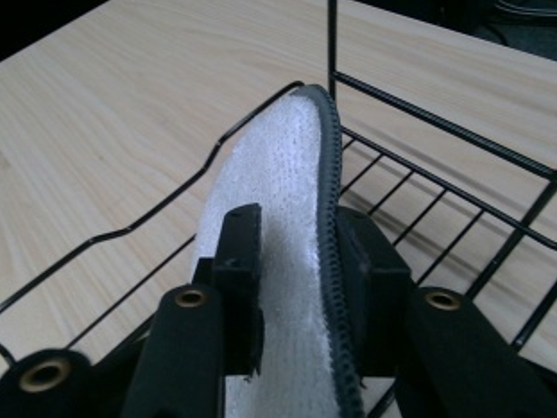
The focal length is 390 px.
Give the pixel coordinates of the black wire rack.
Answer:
(454, 128)

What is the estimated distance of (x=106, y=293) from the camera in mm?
213

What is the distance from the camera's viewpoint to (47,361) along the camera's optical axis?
0.184 ft

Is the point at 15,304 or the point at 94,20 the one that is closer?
the point at 15,304

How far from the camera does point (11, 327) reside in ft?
0.68

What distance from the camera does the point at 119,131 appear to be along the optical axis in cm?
29.1

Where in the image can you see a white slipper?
[271, 216]

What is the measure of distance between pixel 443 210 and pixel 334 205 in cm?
14.3

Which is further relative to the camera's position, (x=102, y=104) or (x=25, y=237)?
(x=102, y=104)

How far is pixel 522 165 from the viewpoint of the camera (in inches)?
5.93

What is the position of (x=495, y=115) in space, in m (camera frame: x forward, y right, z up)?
(0.251, 0.135, 0.058)

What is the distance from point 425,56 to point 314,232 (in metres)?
0.26

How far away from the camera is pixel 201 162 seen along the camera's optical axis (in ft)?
0.86

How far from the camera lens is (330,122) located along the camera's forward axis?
0.371 ft

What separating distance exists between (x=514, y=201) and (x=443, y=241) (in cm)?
4.7

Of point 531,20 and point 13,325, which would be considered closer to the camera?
point 13,325

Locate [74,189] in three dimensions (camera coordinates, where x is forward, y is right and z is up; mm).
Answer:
(262, -142, 14)

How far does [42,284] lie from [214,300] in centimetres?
20.2

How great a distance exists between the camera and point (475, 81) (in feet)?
0.89
